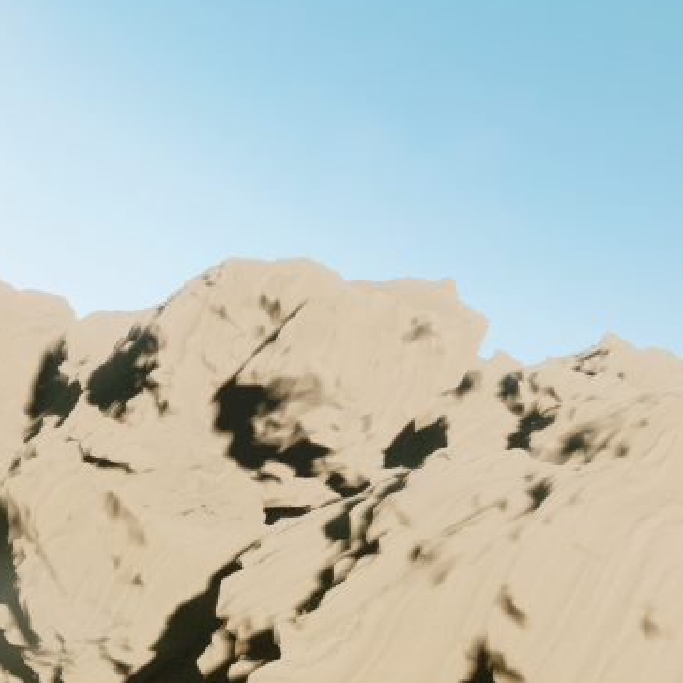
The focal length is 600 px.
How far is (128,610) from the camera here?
129 feet

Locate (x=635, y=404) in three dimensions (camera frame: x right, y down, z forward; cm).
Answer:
(1999, 467, 4455)

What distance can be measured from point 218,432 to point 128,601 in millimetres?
15843

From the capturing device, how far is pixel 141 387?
47.7m

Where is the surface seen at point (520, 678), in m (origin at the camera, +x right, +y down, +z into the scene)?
(8.28, 15.88, 28.08)

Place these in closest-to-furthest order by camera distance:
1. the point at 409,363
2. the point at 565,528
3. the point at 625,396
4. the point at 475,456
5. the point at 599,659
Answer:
the point at 599,659, the point at 565,528, the point at 475,456, the point at 625,396, the point at 409,363

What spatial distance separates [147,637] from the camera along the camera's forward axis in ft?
126

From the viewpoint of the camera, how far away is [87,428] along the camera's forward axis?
48338mm

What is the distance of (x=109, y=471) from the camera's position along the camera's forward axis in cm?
4501

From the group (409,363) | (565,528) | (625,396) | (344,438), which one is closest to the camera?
(565,528)

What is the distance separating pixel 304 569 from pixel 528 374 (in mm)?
28942

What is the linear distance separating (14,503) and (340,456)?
89.5 ft

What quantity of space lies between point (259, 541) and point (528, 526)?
1911 centimetres

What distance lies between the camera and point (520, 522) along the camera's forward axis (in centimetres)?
3368

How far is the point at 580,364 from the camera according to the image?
2588 inches

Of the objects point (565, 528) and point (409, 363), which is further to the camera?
point (409, 363)

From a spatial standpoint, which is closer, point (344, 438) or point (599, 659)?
point (599, 659)

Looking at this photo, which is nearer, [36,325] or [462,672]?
[462,672]

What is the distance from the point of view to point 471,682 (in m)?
29.5

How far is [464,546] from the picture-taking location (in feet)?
108

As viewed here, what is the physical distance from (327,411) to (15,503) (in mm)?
26090

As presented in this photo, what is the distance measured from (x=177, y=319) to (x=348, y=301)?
13.7 meters

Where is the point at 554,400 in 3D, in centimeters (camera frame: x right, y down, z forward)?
(1741, 527, 5282)
